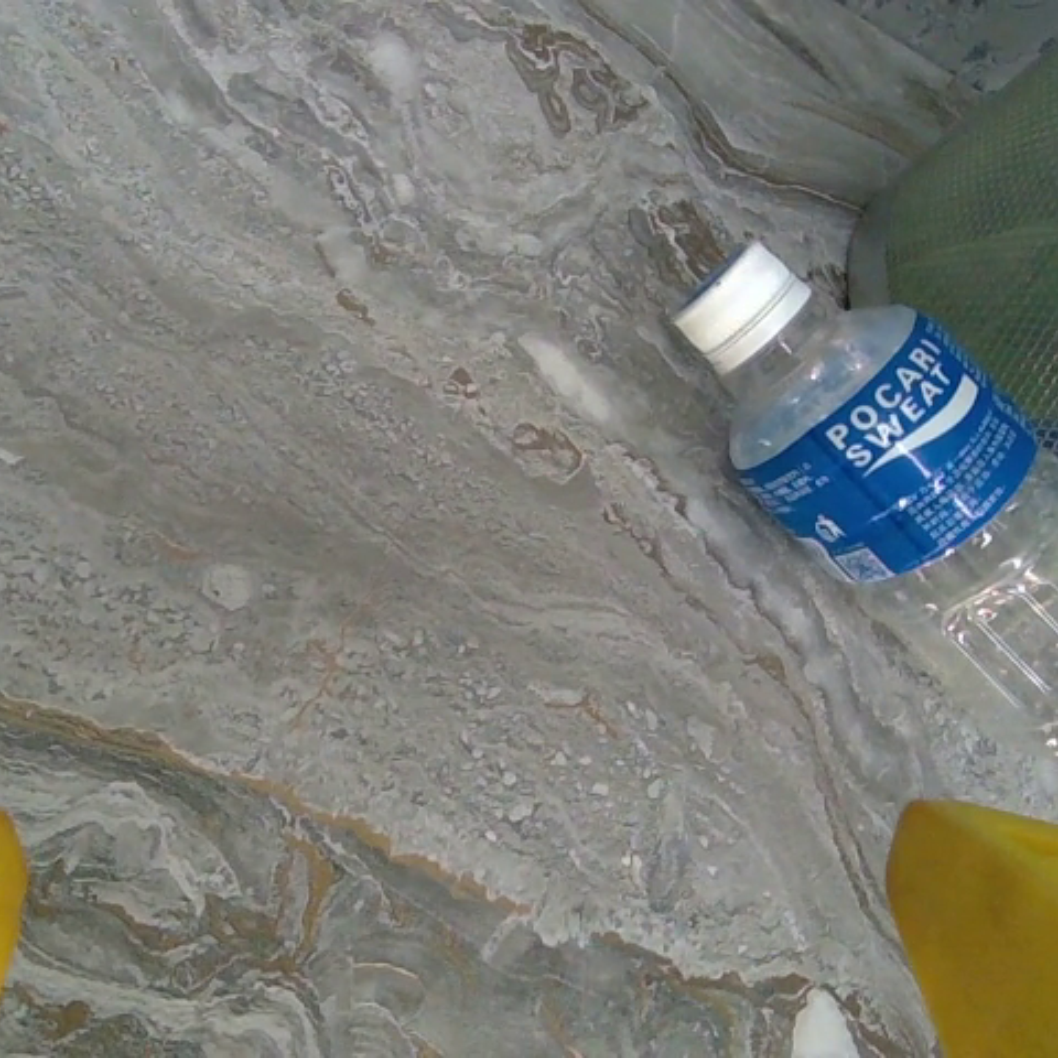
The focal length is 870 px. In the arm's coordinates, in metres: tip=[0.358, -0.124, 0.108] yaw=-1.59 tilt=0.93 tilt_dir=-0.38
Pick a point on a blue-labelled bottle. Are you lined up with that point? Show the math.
Blue-labelled bottle: pixel (880, 446)
Where the gripper would land if it went straight down: (253, 875)
Offset right in the picture: about 0.131 m
Offset up in the picture: about 0.097 m
Picture right, in the arm's axes = (cos(yaw), sin(yaw)) = (cos(-1.59), sin(-1.59)) = (-0.019, -1.000)
Picture up, in the arm's axes = (-sin(yaw), cos(yaw)) = (1.000, -0.019)
Move = offset right * picture right + offset up * picture up = 0.131 * (-0.019, -1.000) + 0.097 * (1.000, -0.019) = (0.095, -0.133) m
Target = tip + move = (0.358, -0.124) + (0.095, -0.133) = (0.453, -0.257) m
Length of the move = sqrt(0.095^2 + (-0.133)^2) = 0.163 m
Lined up (within 0.02 m)? 0.163 >= 0.02, so no
